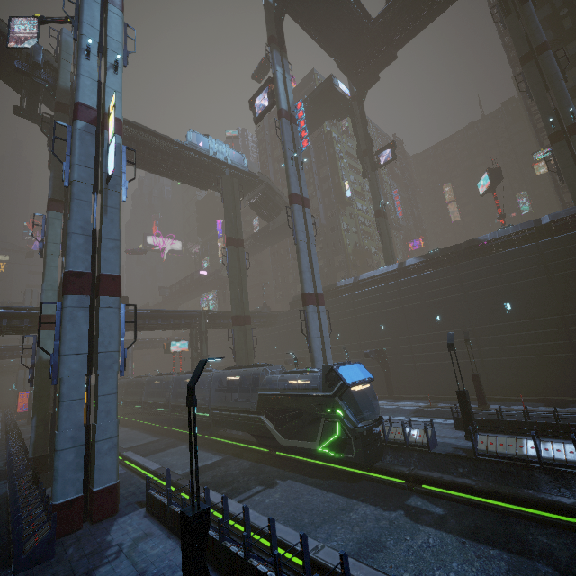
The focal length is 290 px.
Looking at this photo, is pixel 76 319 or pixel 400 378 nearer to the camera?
pixel 76 319

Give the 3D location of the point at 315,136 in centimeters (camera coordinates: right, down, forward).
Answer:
(551, -3043, 5778)

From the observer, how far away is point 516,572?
7992mm

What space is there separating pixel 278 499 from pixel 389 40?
153 feet

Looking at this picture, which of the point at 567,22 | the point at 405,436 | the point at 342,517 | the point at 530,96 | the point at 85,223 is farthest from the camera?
the point at 567,22

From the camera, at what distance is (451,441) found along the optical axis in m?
15.4

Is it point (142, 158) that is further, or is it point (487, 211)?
point (487, 211)

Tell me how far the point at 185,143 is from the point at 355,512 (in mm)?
36962

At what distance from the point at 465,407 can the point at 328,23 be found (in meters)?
40.4

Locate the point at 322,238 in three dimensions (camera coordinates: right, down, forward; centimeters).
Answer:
(630, -908, 5238)

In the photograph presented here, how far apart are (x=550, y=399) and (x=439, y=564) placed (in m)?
19.7

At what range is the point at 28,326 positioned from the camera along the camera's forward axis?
25.0 meters

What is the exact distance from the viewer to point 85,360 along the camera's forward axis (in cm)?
1223

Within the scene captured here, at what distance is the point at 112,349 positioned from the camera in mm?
13000

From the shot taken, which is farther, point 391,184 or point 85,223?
point 391,184

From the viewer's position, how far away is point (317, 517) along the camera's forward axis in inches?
464

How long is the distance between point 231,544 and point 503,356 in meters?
25.7

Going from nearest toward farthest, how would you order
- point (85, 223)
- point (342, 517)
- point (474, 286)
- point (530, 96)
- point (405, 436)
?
point (342, 517)
point (85, 223)
point (405, 436)
point (474, 286)
point (530, 96)

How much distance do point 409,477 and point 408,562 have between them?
4868 mm

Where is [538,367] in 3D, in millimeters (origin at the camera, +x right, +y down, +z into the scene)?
(19800, 6292, 22750)

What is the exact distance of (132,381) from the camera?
42094 millimetres

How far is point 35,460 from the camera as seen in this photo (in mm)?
17984

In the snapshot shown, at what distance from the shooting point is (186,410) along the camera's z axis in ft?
87.7
